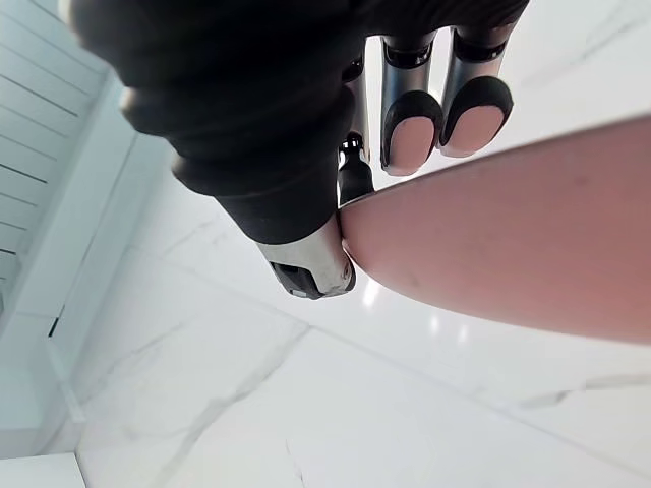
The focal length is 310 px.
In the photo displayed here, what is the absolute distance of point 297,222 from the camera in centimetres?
7.9

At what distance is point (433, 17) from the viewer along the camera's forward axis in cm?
7.9

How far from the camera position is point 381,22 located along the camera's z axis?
7.3 cm

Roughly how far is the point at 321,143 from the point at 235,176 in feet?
0.061

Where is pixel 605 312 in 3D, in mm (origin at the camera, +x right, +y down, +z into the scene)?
(57, 11, 60)

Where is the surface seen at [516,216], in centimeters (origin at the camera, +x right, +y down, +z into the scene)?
(3.9, -0.8, 6.1)

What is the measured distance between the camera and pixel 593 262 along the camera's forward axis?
0.054 metres

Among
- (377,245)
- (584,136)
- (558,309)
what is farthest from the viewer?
(377,245)

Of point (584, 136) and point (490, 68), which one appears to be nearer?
point (584, 136)

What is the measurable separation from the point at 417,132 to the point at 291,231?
0.070 meters

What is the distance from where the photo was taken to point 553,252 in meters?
0.058

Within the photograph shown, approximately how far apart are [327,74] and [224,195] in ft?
0.100

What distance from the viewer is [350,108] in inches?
2.53

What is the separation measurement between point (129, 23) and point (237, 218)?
0.043 m

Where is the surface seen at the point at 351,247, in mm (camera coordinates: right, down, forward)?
(11, -3, 103)

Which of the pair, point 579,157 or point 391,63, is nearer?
point 579,157

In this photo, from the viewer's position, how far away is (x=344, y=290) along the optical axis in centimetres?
11.1

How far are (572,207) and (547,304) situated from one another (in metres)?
0.028

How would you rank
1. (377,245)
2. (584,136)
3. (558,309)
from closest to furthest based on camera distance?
(584,136) → (558,309) → (377,245)

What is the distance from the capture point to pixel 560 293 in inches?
2.51

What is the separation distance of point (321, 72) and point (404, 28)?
44 millimetres

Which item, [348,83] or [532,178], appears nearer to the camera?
[532,178]

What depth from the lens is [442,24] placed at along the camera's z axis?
0.083m
